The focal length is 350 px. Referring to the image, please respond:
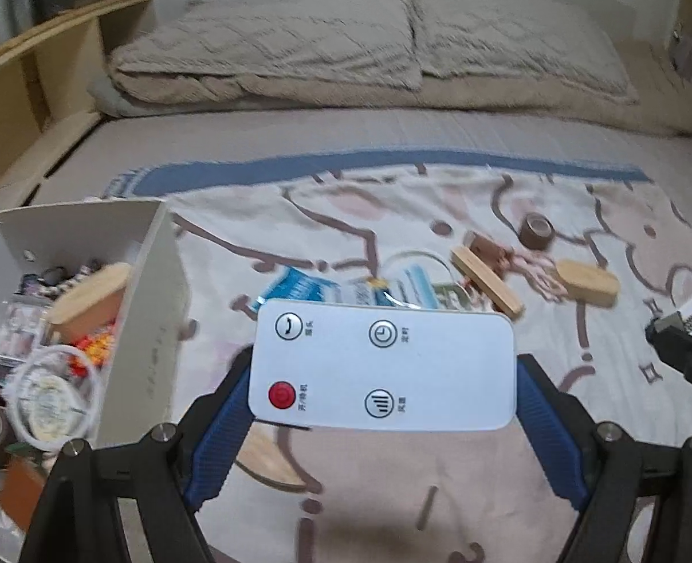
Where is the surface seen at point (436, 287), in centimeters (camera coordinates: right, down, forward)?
(8.4, 0.6, 31.8)

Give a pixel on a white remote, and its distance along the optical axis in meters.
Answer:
(384, 370), 0.104 meters

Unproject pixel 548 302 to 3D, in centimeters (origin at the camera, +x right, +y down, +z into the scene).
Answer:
(20.7, 2.4, 31.9)

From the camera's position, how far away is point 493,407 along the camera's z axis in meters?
0.098

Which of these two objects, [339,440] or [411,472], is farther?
[339,440]

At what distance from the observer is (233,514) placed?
0.674 feet

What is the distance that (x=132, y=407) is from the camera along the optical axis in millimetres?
190

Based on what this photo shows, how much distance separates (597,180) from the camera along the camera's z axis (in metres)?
0.423

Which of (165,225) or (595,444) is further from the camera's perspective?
(165,225)

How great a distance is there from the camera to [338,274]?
0.362 m

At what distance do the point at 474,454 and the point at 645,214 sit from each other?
0.475 meters

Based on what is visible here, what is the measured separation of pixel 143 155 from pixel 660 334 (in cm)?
72.7

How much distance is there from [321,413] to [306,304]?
34mm

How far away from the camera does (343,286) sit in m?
0.319

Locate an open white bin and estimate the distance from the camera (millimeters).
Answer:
[152, 275], 243 millimeters

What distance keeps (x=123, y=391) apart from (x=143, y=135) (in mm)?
629

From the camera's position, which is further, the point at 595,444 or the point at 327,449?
the point at 327,449

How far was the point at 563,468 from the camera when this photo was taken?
0.065 meters

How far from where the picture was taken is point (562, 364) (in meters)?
0.274
